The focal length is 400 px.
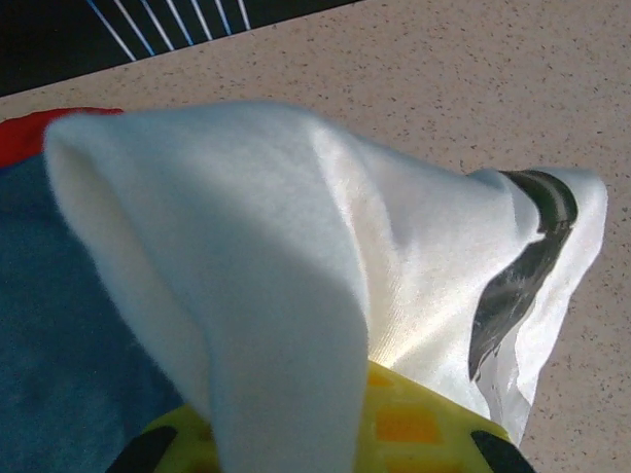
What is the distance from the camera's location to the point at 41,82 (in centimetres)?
36.8

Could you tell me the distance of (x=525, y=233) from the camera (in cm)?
11.7

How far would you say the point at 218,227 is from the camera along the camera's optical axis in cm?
7.0

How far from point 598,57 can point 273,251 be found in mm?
421

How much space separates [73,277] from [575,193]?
0.23 m

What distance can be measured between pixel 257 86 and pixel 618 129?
0.32 m

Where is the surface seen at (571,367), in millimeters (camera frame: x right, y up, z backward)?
(201, -103, -310)

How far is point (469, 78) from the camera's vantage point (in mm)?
357

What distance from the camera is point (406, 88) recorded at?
358 millimetres

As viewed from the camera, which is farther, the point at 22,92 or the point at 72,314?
the point at 22,92

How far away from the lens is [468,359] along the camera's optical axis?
0.411 ft

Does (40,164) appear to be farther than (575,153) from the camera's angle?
No

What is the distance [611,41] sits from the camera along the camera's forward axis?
1.175ft

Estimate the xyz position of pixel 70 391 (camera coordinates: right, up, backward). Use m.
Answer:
(-0.129, -0.082, -0.209)

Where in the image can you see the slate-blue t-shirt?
(49, 331)

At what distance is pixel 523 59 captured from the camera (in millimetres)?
358

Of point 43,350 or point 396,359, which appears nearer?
point 396,359

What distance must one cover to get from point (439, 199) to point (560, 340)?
0.926 feet
